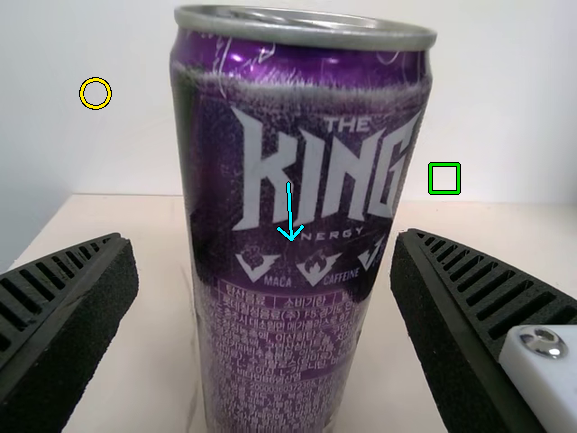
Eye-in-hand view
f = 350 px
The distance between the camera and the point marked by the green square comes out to 32.6 cm.
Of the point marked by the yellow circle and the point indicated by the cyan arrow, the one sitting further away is the point marked by the yellow circle.
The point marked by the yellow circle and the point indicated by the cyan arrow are 24.9 cm apart.
